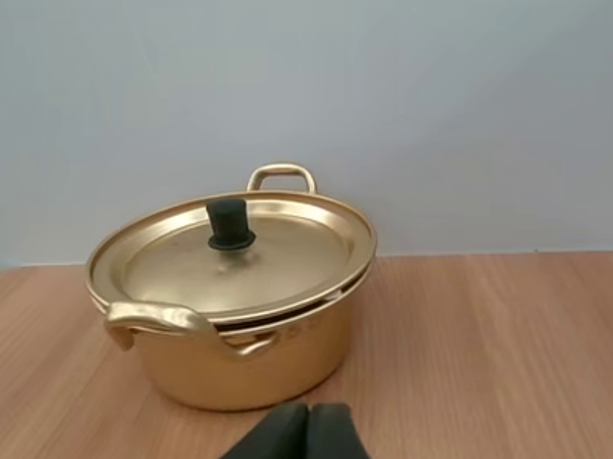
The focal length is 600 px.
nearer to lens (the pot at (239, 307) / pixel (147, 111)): the pot at (239, 307)
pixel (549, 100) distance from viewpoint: 43.4cm
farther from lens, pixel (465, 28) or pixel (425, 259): pixel (425, 259)
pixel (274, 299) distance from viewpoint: 30.7cm
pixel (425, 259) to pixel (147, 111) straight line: 24.4cm
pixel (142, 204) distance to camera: 51.1cm
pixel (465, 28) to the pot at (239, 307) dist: 25.9cm
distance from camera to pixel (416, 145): 46.1cm
